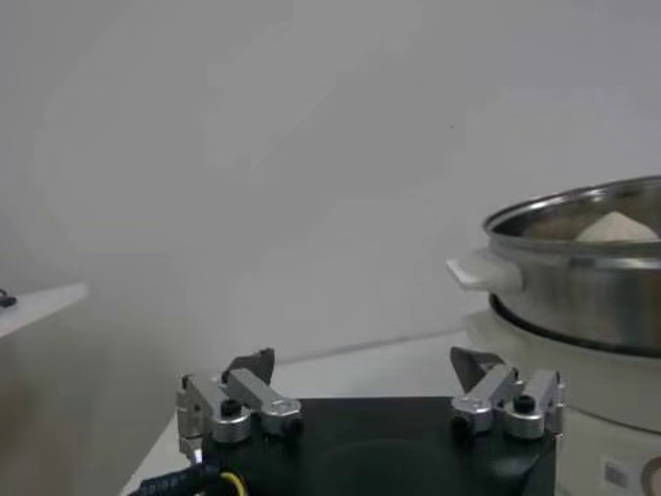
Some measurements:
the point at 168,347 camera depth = 0.74 metres
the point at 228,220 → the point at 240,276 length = 0.09 metres
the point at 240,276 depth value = 0.71 metres
